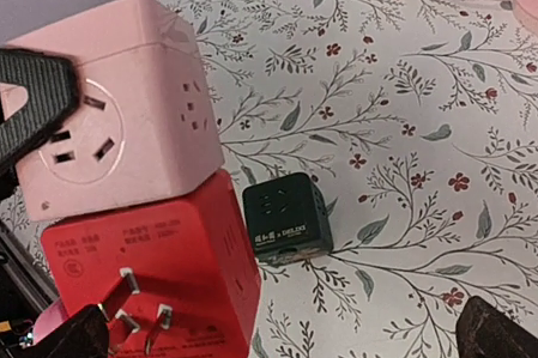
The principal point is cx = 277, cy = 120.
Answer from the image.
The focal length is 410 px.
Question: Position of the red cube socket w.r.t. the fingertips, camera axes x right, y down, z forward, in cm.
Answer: (-2.8, -1.6, 2.0)

